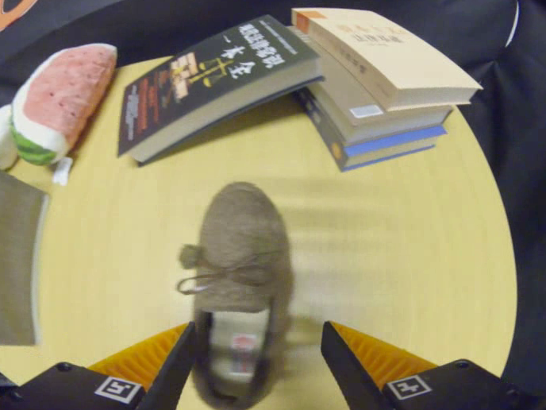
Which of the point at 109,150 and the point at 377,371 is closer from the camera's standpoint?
the point at 377,371

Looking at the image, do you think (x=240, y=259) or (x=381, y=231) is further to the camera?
(x=381, y=231)

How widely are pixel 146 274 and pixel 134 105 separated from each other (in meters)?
0.258

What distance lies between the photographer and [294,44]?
0.232 m

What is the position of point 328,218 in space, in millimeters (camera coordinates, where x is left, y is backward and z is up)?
(-60, -274, -17)

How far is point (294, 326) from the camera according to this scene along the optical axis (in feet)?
0.726

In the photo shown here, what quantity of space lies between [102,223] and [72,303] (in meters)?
0.129

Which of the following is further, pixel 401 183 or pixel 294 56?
pixel 401 183

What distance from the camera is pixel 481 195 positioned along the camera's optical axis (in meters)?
0.295

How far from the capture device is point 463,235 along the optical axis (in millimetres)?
264

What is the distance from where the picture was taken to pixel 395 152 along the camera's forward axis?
0.294m

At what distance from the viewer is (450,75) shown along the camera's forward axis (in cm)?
21.3

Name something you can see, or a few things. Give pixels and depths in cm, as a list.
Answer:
- table (386,259): 25.2 cm
- shoe (239,275): 17.6 cm

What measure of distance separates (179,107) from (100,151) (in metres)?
0.177

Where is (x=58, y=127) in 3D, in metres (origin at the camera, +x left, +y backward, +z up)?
(0.304, -0.249, 0.133)

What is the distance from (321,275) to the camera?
9.68 inches

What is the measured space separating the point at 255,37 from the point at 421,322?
43.3cm

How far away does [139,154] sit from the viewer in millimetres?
282
